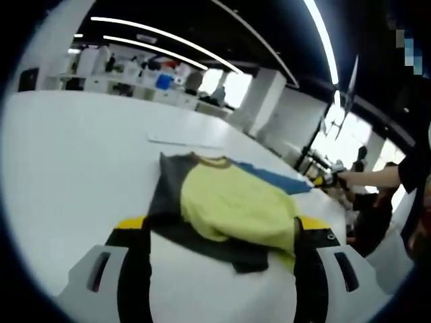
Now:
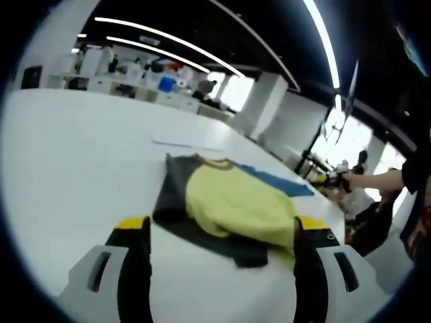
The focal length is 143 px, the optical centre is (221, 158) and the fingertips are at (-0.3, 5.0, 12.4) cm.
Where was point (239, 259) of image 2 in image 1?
[238, 264]
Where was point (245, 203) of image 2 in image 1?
[243, 203]
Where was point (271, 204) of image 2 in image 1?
[270, 203]
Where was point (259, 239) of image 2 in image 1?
[259, 243]
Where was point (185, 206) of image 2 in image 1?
[180, 209]
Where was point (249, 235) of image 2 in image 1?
[248, 240]
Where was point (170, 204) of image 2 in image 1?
[163, 209]
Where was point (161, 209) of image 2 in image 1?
[154, 214]
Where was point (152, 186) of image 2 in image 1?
[146, 187]
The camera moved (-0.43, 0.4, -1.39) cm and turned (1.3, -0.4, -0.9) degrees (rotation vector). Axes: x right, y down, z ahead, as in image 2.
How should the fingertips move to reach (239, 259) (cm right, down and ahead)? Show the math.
Match in image 1: (238, 264)
Lens distortion: too large to triangulate
Depth by eye ≈ 16.1 cm
Right of the camera ≈ 2.5 cm
Down from the camera ≈ 14.2 cm
From the fingertips = (right, down, depth) - fingertips = (2.5, 14.2, 16.1) - (-0.3, 5.0, 12.4) = (2.8, 9.2, 3.7) cm
Would the fingertips close on that exact spot? no
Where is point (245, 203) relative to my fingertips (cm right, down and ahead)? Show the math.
Match in image 1: (243, 203)
Lens distortion: small
Without the rotation = (243, 203) rotated by (-1.3, 0.4, 0.9) degrees = (243, 207)
Disparity in y = 207 - 203 = 4 px, too small to triangulate
Depth by eye ≈ 28.4 cm
Right of the camera ≈ 5.0 cm
Down from the camera ≈ 9.5 cm
From the fingertips = (right, down, depth) - fingertips = (5.0, 9.5, 28.4) - (-0.3, 5.0, 12.4) = (5.3, 4.5, 16.0) cm
Would the fingertips close on that exact spot? no
